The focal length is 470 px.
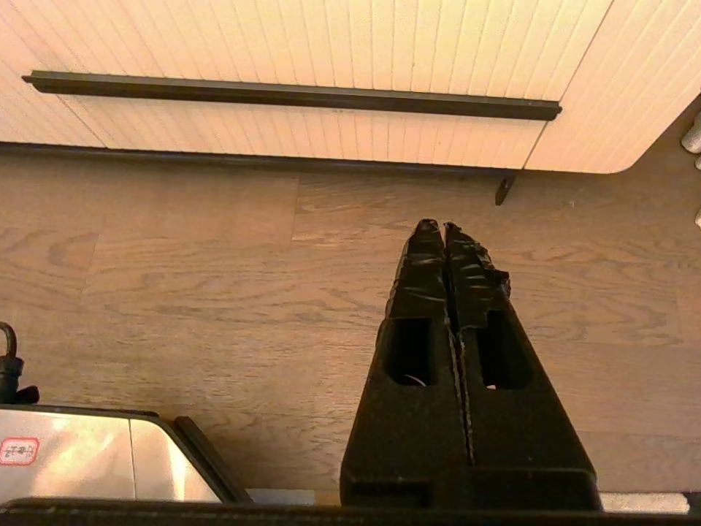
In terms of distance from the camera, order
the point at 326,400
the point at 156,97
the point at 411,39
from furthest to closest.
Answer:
1. the point at 326,400
2. the point at 156,97
3. the point at 411,39

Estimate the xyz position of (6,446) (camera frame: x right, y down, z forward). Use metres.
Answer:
(-0.309, 0.166, 0.455)

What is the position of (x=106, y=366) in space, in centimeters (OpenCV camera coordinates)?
(-35.5, 15.2, 72.4)

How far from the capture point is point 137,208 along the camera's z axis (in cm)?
81.6

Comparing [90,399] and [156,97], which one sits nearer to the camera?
[156,97]

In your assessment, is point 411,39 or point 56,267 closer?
point 411,39

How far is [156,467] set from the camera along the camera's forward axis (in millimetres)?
434

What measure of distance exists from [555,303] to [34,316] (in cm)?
79.7

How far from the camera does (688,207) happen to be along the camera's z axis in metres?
0.735

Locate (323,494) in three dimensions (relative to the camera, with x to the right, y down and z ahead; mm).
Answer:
(-36, 311, 634)

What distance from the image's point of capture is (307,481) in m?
0.643

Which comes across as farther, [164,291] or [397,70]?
[164,291]

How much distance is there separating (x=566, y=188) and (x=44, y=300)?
33.66 inches

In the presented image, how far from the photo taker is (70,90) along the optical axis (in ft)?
1.825

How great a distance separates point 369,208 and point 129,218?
1.295 ft

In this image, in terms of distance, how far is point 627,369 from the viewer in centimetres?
65.3

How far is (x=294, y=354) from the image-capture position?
70.6 centimetres

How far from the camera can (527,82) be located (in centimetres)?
48.9

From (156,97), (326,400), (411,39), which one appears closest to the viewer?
(411,39)

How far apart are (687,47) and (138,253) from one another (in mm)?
780

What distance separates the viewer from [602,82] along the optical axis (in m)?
0.475

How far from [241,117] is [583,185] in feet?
1.830

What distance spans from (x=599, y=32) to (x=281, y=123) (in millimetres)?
376
